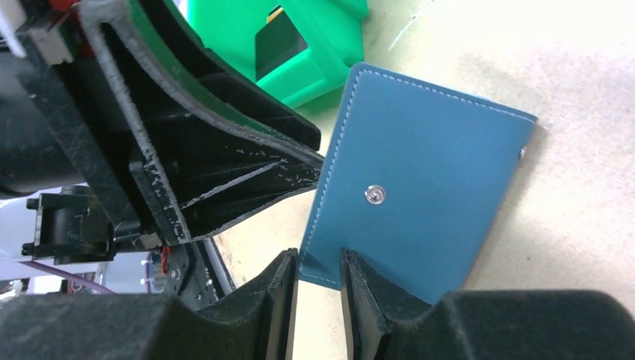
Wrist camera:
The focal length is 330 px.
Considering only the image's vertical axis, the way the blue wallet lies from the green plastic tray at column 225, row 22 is down.
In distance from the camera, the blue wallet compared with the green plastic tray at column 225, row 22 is closer.
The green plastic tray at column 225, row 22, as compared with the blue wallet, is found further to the left in the image.
